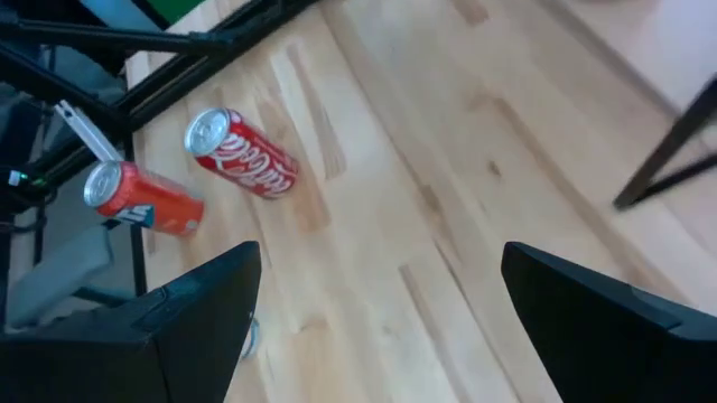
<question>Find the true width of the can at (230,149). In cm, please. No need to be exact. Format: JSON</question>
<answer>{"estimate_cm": 6}</answer>
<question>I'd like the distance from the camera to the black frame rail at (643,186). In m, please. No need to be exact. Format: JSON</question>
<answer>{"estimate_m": 0.25}</answer>
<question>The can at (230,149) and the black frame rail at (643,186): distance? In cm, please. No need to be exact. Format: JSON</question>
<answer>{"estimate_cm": 33}</answer>
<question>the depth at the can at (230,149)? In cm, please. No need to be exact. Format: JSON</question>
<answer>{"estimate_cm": 34}</answer>
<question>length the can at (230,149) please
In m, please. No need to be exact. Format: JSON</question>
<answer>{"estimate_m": 0.12}</answer>
